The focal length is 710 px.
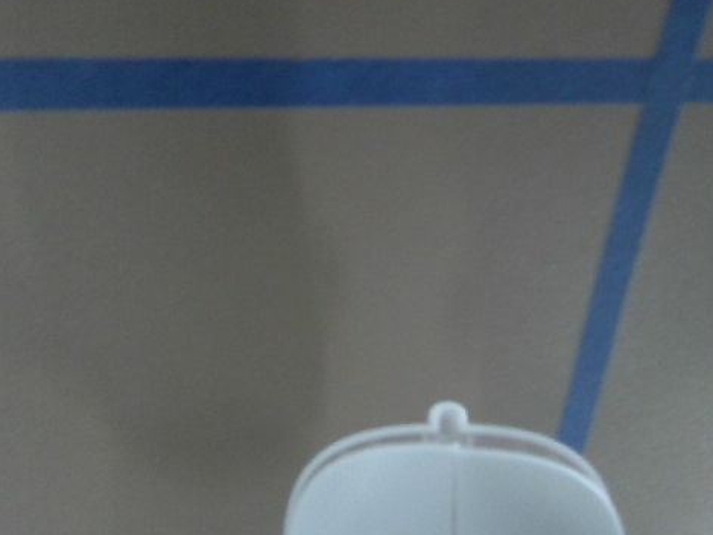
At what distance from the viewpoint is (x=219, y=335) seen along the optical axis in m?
0.18

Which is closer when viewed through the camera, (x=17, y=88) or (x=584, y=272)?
(x=17, y=88)

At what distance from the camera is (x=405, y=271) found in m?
0.18

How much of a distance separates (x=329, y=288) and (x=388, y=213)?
25mm

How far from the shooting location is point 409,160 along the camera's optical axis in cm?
16.5

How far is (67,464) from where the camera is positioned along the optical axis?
19.8cm

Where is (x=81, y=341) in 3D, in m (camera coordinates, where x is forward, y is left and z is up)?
(0.180, 0.069, -0.019)

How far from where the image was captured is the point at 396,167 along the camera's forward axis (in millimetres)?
165

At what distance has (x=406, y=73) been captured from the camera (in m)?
0.15

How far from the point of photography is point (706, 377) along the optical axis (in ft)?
0.69

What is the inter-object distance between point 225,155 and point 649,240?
0.364 ft

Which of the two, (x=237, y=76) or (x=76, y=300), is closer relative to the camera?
(x=237, y=76)

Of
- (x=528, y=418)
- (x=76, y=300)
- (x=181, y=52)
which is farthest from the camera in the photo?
(x=528, y=418)

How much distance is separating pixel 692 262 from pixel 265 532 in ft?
0.49

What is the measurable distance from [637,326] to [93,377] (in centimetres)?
14.8

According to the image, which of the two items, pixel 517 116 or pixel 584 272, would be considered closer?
pixel 517 116

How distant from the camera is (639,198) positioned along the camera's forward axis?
0.581 ft

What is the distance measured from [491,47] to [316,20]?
0.127ft

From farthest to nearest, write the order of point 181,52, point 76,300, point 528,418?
point 528,418 → point 76,300 → point 181,52

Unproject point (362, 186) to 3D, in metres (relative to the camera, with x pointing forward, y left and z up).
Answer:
(0.166, -0.001, 0.019)

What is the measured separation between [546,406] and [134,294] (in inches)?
4.73

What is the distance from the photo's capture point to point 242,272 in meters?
0.17

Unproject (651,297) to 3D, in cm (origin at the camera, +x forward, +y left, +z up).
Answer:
(19.2, -8.2, -0.8)
